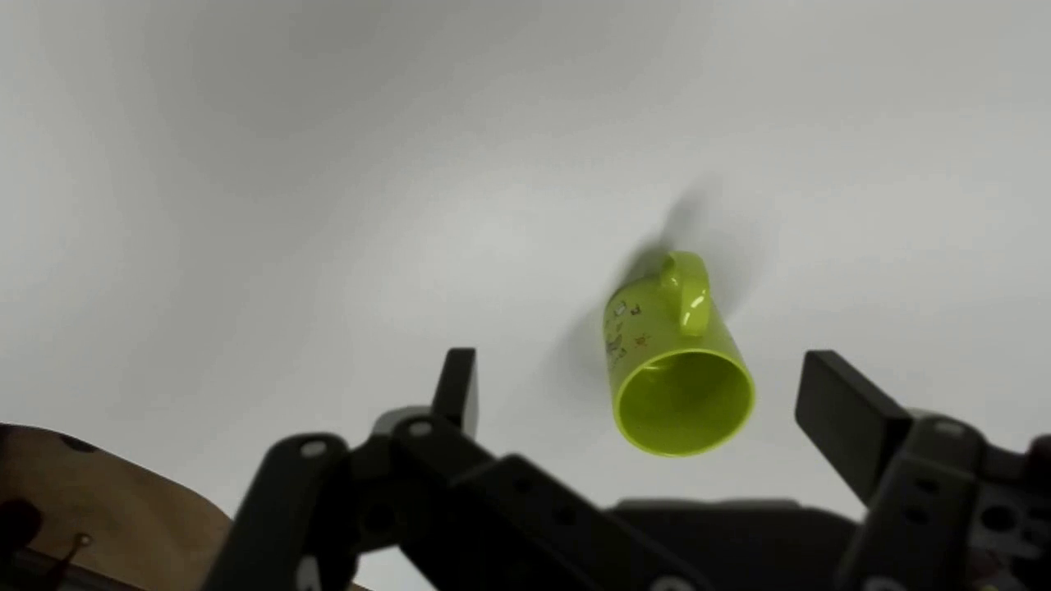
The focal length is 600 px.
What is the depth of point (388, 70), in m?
0.361
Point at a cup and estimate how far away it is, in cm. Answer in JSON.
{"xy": [680, 378], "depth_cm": 43.3}
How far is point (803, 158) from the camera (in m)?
0.383
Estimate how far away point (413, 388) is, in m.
0.480
